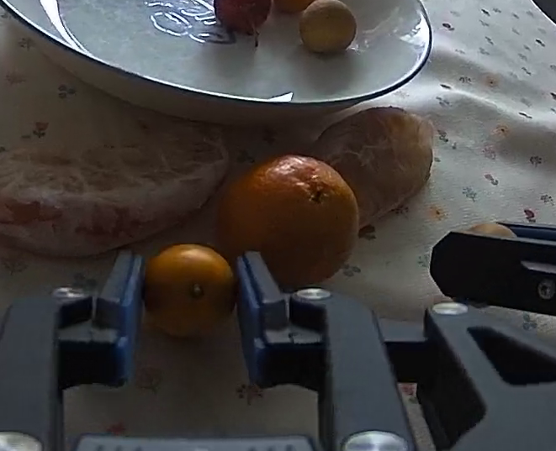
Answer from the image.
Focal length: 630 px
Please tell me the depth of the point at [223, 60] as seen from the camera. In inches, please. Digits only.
10.3

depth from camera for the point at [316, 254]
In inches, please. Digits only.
7.3

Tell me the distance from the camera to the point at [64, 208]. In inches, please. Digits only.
6.6

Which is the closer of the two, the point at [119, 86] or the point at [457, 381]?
point at [457, 381]

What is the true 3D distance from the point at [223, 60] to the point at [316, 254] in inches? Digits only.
4.6

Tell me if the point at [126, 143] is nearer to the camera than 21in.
Yes

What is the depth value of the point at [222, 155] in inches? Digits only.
8.0

